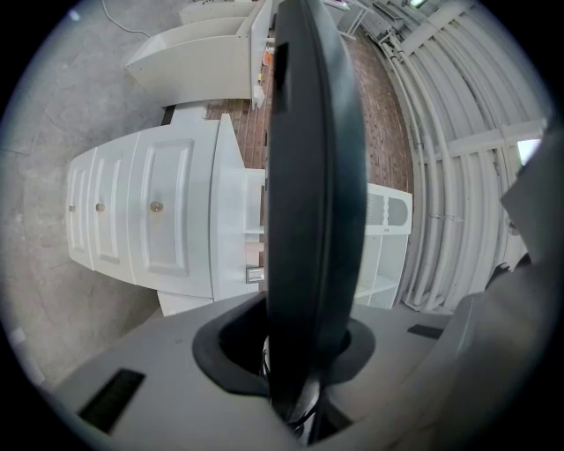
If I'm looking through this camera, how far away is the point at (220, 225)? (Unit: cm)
26.7 cm

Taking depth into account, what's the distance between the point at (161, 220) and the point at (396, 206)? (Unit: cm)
113.0 cm

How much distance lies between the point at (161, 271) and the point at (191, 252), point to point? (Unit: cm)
9.7 cm

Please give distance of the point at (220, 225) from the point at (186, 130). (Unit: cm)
21.8 cm

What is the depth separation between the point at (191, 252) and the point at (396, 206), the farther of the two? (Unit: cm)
48.2 cm

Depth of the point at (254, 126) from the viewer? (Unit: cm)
81.9 cm

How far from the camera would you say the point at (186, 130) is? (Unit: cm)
20.9 cm

